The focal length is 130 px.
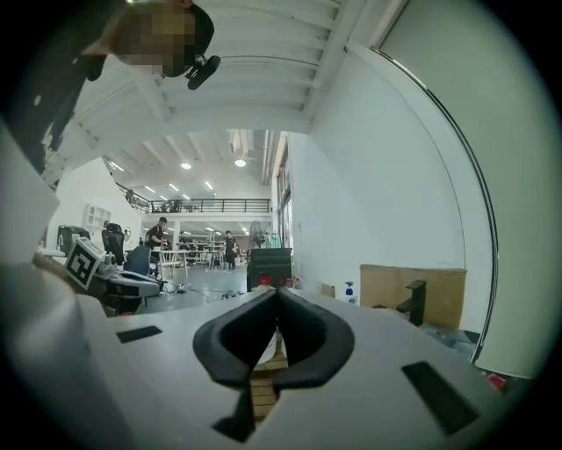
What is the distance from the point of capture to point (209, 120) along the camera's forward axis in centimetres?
134.2

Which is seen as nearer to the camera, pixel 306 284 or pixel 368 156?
pixel 368 156

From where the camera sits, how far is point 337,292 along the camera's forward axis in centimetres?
103.6

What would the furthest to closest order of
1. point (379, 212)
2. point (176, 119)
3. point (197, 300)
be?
point (197, 300)
point (176, 119)
point (379, 212)

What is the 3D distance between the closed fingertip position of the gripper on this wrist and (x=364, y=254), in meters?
0.877

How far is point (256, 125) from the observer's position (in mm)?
1499

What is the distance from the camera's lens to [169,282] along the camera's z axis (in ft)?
7.974

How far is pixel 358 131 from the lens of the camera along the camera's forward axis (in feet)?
2.480

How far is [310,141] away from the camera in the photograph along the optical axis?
163.5 cm

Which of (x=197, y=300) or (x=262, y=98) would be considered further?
(x=197, y=300)

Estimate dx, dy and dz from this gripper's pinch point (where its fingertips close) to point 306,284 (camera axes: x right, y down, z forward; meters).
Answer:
(0.278, 0.580, 1.160)

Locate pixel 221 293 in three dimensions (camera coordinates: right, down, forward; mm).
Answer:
(-1114, 1377, 2285)

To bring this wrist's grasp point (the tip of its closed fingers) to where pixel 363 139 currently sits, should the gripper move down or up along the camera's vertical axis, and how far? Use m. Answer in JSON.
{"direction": "up", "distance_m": 0.611}

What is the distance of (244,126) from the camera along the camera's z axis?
1.494 meters

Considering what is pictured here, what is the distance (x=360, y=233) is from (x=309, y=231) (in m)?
0.946

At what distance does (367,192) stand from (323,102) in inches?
48.27

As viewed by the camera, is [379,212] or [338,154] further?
[338,154]

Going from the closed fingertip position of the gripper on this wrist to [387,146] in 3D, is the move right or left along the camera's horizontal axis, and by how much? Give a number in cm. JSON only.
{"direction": "right", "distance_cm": 60.1}

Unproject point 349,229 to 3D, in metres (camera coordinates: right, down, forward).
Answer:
(0.530, 0.060, 0.945)

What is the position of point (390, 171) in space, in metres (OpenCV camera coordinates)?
(0.592, -0.268, 0.566)

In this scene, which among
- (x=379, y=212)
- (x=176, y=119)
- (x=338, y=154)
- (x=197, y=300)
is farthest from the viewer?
(x=197, y=300)

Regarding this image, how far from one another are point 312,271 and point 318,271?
19.6 centimetres

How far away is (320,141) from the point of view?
1.334 meters

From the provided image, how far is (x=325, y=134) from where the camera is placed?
1.221 metres

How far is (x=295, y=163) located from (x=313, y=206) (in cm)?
120.3

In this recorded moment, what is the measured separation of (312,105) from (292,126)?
1.172 ft

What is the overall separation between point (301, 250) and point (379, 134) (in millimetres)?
1785
